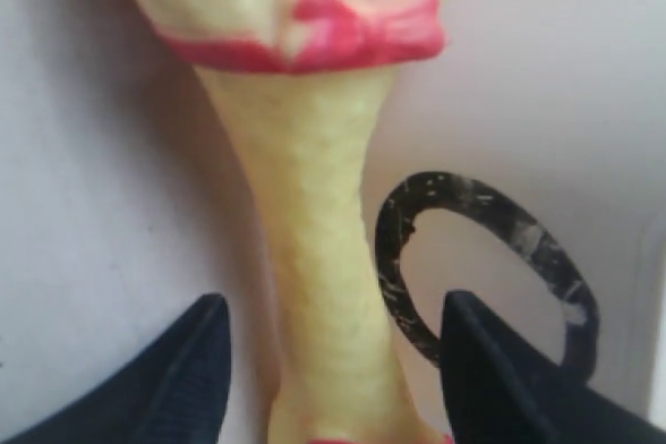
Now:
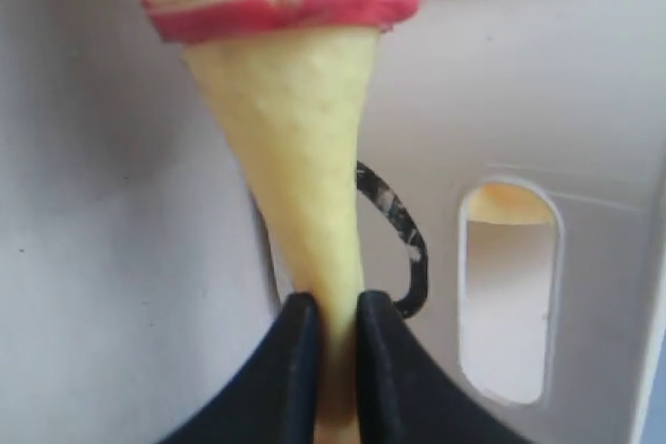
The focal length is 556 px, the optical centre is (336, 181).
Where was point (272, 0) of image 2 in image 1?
moved
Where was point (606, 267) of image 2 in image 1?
out of view
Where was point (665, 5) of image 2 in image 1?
out of view
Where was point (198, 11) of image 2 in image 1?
moved
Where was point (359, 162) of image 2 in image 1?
[488, 189]
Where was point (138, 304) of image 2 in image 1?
hidden
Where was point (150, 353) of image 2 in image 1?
out of view
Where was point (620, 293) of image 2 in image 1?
out of view
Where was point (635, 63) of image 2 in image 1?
out of view
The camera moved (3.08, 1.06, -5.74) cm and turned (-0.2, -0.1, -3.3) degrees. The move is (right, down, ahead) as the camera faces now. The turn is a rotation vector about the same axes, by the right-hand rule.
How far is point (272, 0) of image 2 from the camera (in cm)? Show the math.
Same point in image 1: it moved, so can't triangulate
Depth: about 7.7 cm
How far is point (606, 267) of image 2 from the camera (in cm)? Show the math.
Same point in image 1: out of view, so can't triangulate
Depth: about 15.7 cm
